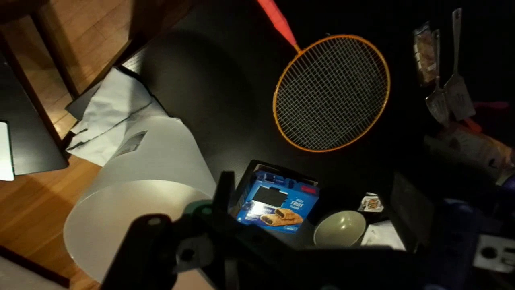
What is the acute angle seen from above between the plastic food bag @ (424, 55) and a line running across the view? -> about 66°
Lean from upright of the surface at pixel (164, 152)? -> about 12°
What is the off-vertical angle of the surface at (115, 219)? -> about 79°
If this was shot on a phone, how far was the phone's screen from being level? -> about 32°
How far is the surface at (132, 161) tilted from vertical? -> about 11°
